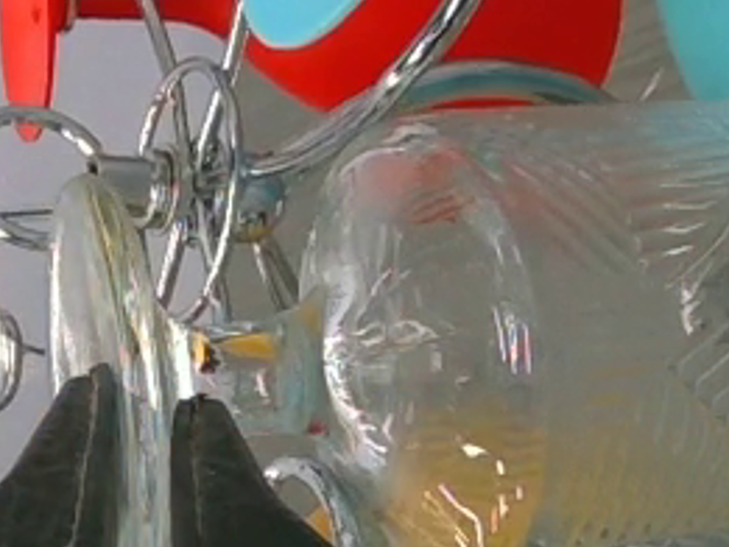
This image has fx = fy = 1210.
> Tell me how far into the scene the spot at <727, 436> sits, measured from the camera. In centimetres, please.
about 15.6 cm
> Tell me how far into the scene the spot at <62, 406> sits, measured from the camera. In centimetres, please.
about 13.2 cm
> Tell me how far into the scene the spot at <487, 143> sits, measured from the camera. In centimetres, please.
about 15.9 cm
